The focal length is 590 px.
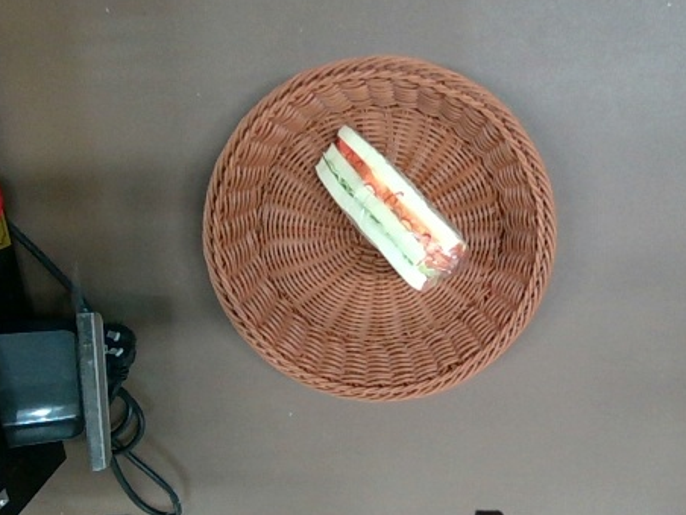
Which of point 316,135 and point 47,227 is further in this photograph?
point 47,227

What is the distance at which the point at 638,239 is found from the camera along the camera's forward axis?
0.532 m

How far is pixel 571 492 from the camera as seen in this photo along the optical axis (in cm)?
61.2

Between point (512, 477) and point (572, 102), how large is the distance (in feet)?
1.271

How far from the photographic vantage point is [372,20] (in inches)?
19.60

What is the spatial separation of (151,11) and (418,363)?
376 mm

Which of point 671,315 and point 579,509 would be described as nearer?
point 671,315

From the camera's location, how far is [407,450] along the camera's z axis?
0.608 meters

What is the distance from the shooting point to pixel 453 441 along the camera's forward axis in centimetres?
60.2

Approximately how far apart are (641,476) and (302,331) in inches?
15.76

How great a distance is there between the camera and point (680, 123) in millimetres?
502

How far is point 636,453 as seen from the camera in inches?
23.36

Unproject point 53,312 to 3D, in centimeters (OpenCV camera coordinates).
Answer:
(-27.7, 5.4, 58.5)

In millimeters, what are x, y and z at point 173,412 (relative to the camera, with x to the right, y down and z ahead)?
(-174, 160, 612)

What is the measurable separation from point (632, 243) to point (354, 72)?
0.987 ft

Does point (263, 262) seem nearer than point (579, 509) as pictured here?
Yes

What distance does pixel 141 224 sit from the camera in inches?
21.97
